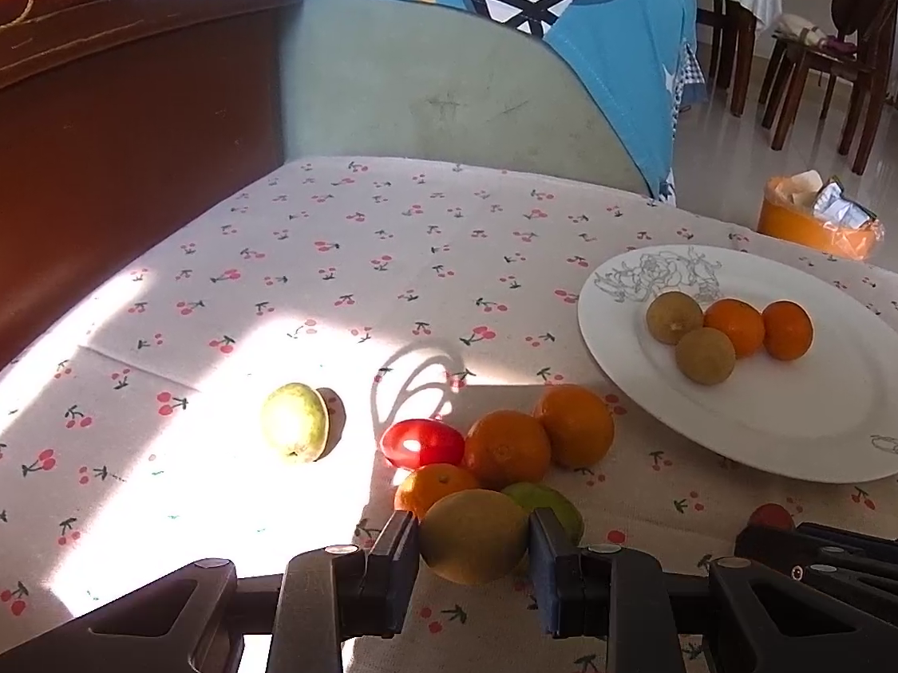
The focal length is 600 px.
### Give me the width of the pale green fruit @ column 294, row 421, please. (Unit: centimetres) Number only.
2.7

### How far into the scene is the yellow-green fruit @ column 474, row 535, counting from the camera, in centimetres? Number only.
13.9

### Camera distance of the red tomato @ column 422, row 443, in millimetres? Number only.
218

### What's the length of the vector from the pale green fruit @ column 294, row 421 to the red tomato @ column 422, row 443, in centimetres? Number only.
4.9

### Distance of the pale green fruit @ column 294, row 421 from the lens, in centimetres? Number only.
21.7

